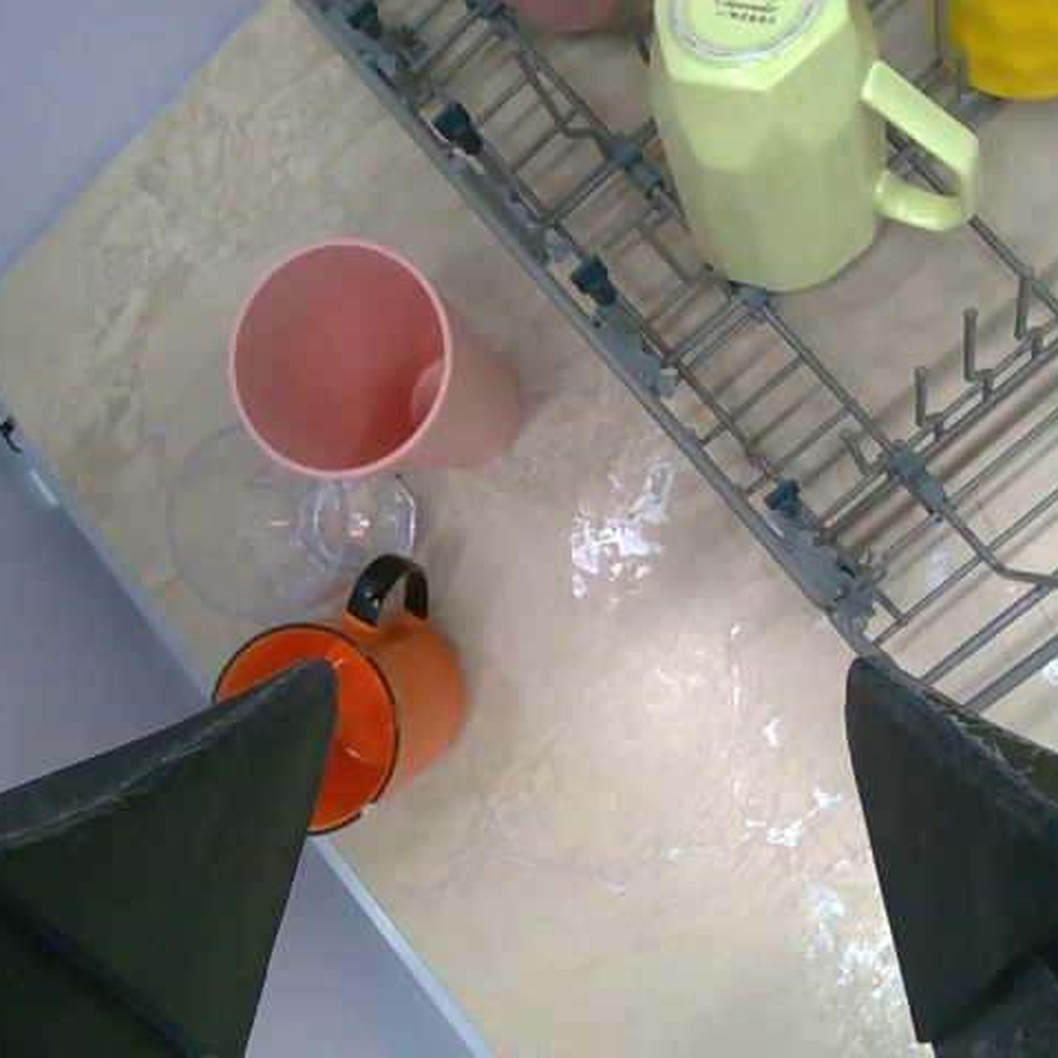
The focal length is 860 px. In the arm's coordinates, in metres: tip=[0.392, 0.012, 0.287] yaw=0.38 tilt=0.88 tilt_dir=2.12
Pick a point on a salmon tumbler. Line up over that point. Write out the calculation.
Salmon tumbler: pixel (350, 363)
Going straight down, the gripper lands at: (728, 607)
Gap right in the image ≈ -0.158 m
Gap up in the image ≈ 0.107 m
Image right, in the arm's axes = (cos(yaw), sin(yaw)) = (cos(0.38), sin(0.38)) = (0.929, 0.371)
Image up, in the arm's axes = (-sin(yaw), cos(yaw)) = (-0.371, 0.929)
Move = gap right × image right + gap up × image up = -0.158 × (0.929, 0.371) + 0.107 × (-0.371, 0.929) = (-0.186, 0.041) m
Target = tip + move = (0.392, 0.012) + (-0.186, 0.041) = (0.206, 0.053) m
Distance to move = √((-0.186)² + 0.041²) = 0.190 m
Lined up to begin with (within 0.02 m)? 0.190 ≥ 0.02, so no
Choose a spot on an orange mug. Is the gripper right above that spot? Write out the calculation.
Orange mug: pixel (361, 694)
Going straight down, the gripper lands at: (728, 607)
Gap right in the image ≈ -0.185 m
Gap up in the image ≈ -0.047 m
Image right, in the arm's axes = (cos(yaw), sin(yaw)) = (cos(0.38), sin(0.38)) = (0.929, 0.371)
Image up, in the arm's axes = (-sin(yaw), cos(yaw)) = (-0.371, 0.929)
Move = gap right × image right + gap up × image up = -0.185 × (0.929, 0.371) + (-0.047) × (-0.371, 0.929) = (-0.154, -0.112) m
Target = tip + move = (0.392, 0.012) + (-0.154, -0.112) = (0.238, -0.100) m
Distance to move = √((-0.154)² + (-0.112)²) = 0.190 m
Lined up (within 0.02 m)? 0.190 ≥ 0.02, so no
